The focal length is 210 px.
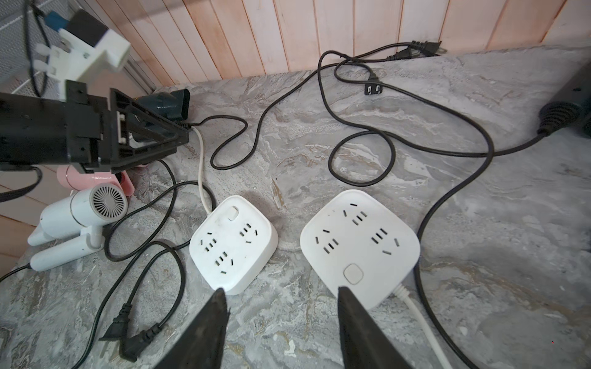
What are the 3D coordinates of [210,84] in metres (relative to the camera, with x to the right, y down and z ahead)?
(-0.195, -0.244, 0.553)

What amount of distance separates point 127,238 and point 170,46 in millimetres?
483

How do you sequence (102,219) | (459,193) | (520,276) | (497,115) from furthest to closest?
1. (102,219)
2. (497,115)
3. (459,193)
4. (520,276)

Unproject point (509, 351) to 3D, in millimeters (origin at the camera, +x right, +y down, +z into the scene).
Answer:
(182, 127, 166)

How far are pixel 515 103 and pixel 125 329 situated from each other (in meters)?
0.57

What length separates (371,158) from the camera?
11.51 inches

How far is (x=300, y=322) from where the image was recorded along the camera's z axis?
21.9 centimetres

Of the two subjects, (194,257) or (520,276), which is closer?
(520,276)

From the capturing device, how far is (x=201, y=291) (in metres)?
0.27

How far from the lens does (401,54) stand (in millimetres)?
383

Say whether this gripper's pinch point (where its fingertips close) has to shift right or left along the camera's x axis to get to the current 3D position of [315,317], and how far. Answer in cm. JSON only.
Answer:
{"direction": "right", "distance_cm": 3.4}

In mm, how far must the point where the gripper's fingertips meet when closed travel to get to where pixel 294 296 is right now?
155

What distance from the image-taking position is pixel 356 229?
0.22 metres

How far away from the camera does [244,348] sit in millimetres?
222

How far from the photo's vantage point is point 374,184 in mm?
267

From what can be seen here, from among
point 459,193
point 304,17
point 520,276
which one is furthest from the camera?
point 304,17

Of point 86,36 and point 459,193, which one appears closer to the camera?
point 86,36

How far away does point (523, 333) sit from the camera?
16.9cm

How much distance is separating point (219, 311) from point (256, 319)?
17.8 centimetres

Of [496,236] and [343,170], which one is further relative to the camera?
[343,170]

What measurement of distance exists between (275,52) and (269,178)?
12.42 inches

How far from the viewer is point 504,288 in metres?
0.18

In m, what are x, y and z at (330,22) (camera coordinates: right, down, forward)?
(0.092, -0.289, 0.401)

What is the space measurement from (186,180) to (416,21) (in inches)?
19.21

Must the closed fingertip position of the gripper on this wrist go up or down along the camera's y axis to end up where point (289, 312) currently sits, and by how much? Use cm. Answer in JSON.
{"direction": "down", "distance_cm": 8.4}

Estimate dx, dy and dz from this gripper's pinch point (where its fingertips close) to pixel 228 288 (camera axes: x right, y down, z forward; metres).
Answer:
(-0.062, 0.060, 0.135)

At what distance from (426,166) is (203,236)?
301 millimetres
